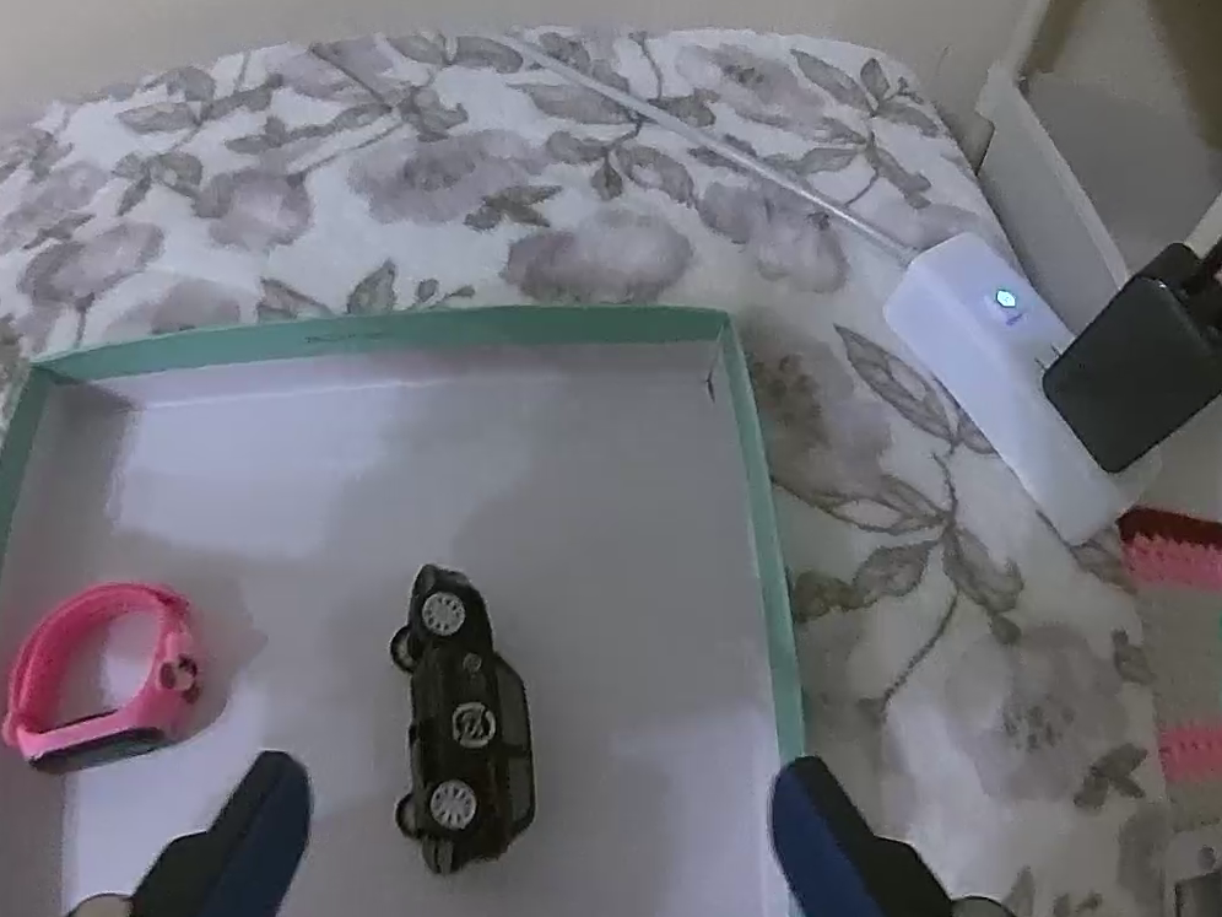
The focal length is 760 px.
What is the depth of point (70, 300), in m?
0.259
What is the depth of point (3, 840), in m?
0.177
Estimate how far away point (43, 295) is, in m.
0.261
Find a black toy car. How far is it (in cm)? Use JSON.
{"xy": [469, 799], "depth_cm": 15.7}
